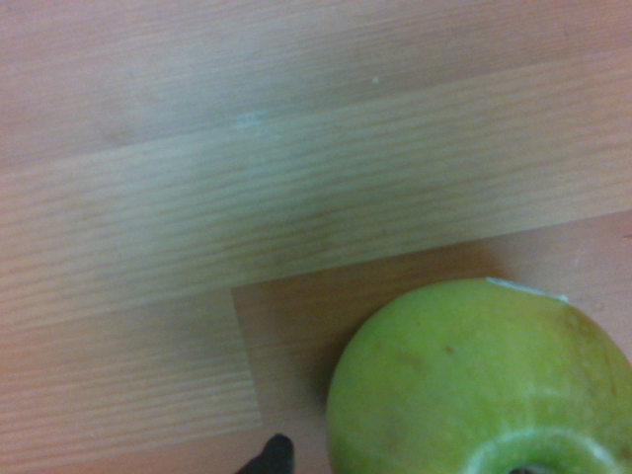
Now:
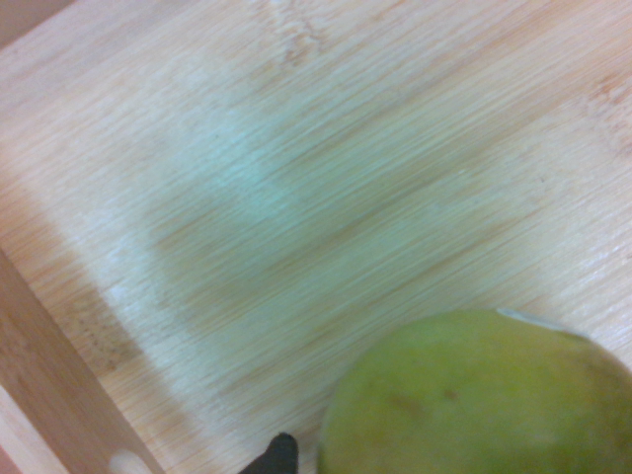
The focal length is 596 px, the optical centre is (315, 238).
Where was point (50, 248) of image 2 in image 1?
out of view
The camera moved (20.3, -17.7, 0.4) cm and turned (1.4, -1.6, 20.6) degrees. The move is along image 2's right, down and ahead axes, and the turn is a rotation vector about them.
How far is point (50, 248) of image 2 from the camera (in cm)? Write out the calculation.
Match in image 1: out of view, so can't triangulate
Depth by eye ≈ 11.8 cm
